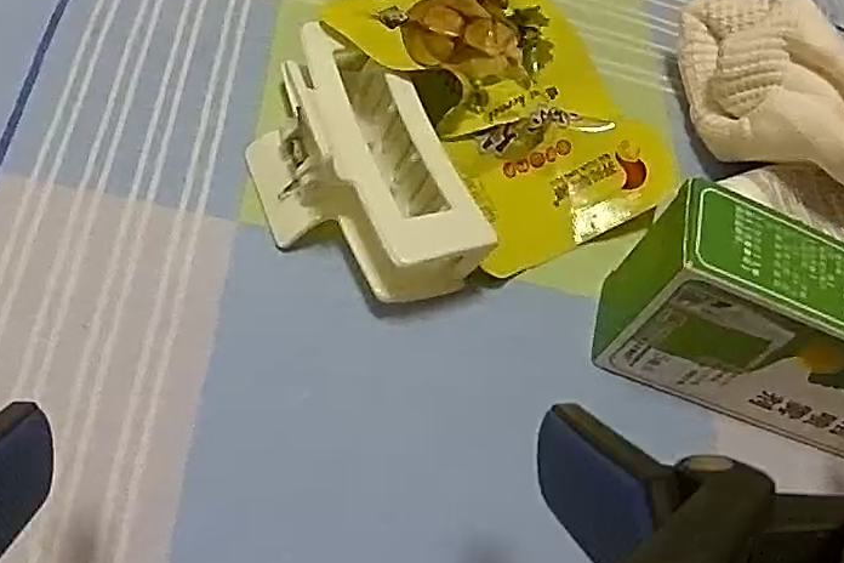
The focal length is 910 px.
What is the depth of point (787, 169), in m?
0.283
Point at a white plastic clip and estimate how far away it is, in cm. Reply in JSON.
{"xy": [359, 155], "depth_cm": 24.2}
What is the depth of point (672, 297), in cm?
21.6
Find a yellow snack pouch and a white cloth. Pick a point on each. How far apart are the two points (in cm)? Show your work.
Yellow snack pouch: pixel (554, 177), depth ≈ 27.0 cm
White cloth: pixel (777, 90), depth ≈ 27.1 cm
Gap in the image plane ≈ 8.7 cm
Depth gap = 27.1 - 27.0 = 0.1 cm
Total distance = √(gap in the image plane² + depth gap²) = √(8.7² + 0.1²) = 8.7 cm
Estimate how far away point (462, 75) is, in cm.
26.8
